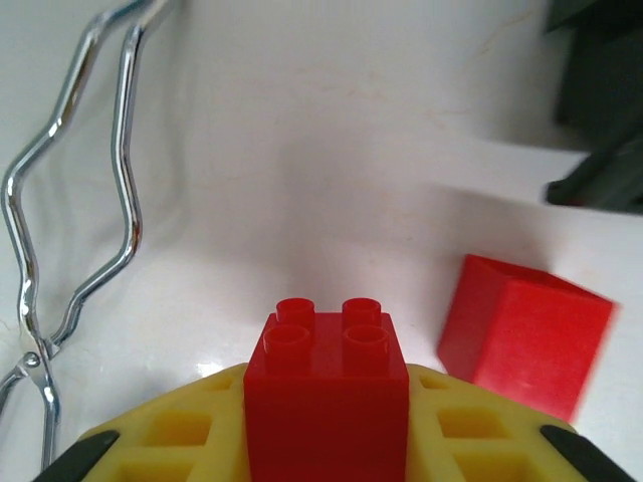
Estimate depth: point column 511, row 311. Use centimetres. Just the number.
10.5
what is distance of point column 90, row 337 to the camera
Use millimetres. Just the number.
139
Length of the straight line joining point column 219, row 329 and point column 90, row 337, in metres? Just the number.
0.046
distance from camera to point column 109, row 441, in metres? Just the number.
0.061
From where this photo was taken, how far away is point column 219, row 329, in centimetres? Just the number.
13.9
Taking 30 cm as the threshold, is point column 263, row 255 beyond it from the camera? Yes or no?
no
